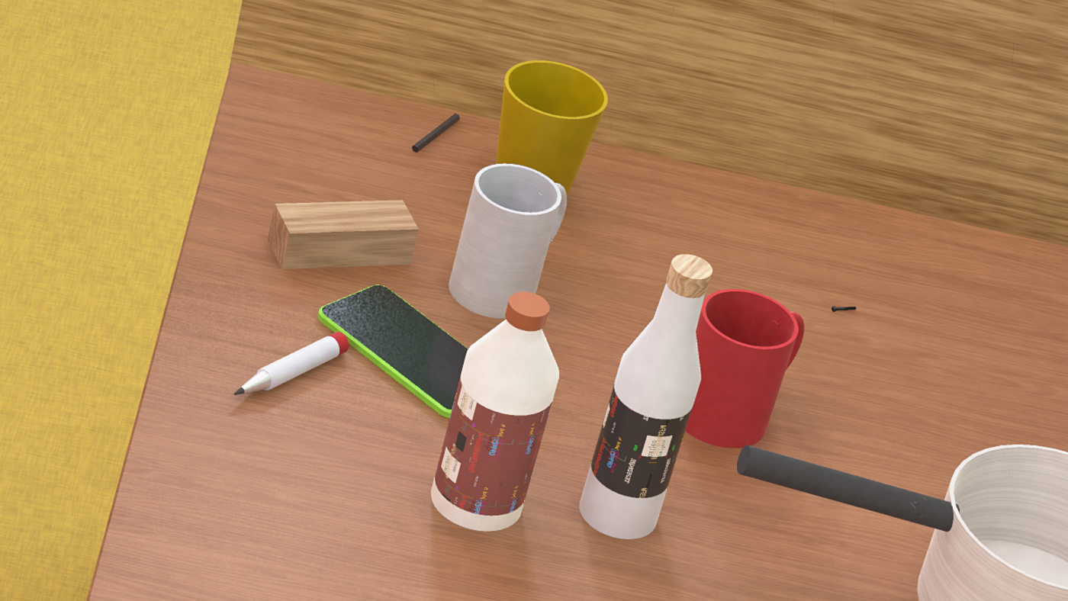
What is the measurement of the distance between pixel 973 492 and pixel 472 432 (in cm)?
40.1

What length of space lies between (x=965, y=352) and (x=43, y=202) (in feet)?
5.129

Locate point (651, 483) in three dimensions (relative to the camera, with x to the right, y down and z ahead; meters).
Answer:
(0.086, 0.135, 2.500)

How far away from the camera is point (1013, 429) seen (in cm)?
275.6

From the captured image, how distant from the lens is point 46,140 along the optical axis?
164.23 inches

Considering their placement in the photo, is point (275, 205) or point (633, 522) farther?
point (275, 205)

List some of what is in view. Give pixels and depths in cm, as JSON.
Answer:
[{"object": "phone", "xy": [400, 343], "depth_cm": 265.3}, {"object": "cup", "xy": [548, 118], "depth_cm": 278.7}]

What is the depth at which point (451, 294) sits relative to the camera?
8.980ft

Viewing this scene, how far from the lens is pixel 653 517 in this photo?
2529 mm

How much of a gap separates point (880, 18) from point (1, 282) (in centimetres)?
121.7

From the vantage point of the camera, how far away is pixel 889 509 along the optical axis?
247.2cm

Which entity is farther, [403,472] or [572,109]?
[572,109]

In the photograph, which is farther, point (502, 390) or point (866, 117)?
point (866, 117)

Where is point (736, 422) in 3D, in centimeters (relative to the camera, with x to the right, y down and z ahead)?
(15.8, 9.5, 263.5)

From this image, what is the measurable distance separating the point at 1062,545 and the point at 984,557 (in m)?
0.177

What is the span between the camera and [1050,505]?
102.41 inches

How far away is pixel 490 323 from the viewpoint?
271.5 centimetres

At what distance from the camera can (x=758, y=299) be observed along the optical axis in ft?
8.714
